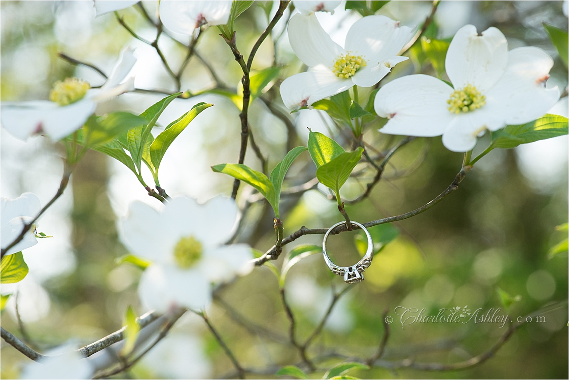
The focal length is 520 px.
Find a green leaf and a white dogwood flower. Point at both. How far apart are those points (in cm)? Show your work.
Green leaf: at (146, 130), depth ≈ 20.8 cm
White dogwood flower: at (473, 91), depth ≈ 20.6 cm
Gap across the image ≈ 13.0 cm
Depth gap = 20.8 - 20.6 = 0.2 cm
Total distance = sqrt(gap across the image^2 + depth gap^2) = sqrt(13.0^2 + 0.2^2) = 13.0 cm
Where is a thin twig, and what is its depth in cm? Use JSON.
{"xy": [369, 224], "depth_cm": 21.2}
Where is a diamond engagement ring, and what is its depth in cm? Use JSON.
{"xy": [353, 270], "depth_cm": 23.2}
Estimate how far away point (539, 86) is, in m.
0.196
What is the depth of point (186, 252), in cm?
16.5
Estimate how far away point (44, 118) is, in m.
0.166
